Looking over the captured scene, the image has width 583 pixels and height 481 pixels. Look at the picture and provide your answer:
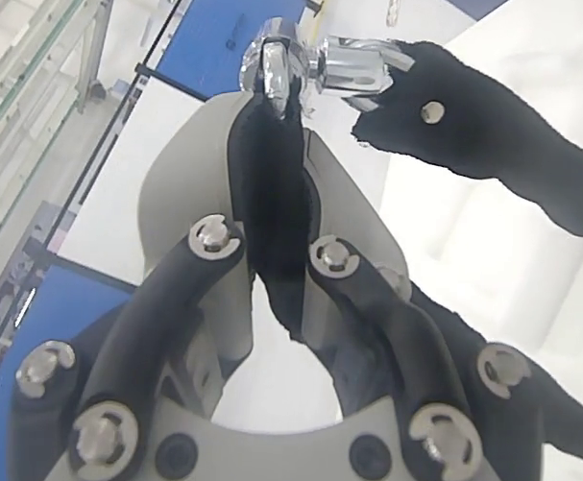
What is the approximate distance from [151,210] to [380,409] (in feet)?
0.21

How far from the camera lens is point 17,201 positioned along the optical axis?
12.869 feet

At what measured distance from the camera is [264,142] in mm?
115

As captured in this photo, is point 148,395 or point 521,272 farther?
point 521,272

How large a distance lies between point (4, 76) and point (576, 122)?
5000 mm

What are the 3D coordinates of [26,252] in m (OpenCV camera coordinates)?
(-2.332, 0.056, 3.796)

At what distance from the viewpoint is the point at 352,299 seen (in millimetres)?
84

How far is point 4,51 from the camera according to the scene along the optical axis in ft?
12.98

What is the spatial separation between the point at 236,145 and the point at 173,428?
65mm

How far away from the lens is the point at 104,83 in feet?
14.67

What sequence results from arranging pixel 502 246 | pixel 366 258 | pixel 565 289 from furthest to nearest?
1. pixel 502 246
2. pixel 565 289
3. pixel 366 258

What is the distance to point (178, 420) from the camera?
0.07 metres

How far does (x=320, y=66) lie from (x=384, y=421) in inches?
3.57

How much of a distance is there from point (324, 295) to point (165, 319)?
3.0 cm

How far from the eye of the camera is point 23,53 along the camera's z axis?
13.081 feet

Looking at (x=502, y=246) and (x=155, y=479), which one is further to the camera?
(x=502, y=246)

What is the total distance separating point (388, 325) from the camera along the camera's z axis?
0.08 metres

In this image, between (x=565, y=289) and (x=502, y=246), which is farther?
(x=502, y=246)

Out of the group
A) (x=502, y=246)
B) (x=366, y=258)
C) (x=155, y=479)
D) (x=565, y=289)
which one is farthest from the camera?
(x=502, y=246)

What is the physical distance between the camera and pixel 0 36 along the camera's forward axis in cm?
388.7

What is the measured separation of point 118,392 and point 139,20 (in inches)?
200.98

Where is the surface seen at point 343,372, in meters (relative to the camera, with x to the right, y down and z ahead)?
(0.010, 0.024, 0.095)

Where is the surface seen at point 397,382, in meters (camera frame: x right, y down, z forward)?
(0.016, 0.020, 0.075)
